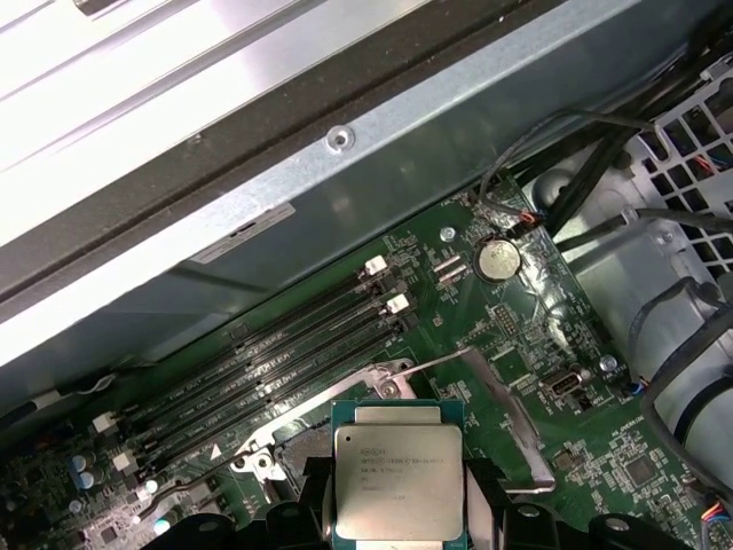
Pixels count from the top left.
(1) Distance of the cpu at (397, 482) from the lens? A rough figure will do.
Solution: About 6 inches.
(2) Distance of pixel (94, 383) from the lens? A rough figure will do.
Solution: About 8 inches.
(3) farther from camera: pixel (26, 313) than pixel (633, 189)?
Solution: No.
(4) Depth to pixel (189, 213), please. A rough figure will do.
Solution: About 3 inches.
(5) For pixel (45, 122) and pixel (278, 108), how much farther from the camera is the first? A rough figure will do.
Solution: About 7 inches.
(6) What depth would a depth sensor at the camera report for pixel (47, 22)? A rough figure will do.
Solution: About 10 inches.
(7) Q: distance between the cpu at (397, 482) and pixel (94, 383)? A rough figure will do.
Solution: About 6 inches.
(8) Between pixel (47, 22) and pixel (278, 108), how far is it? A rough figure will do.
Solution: About 11 inches.
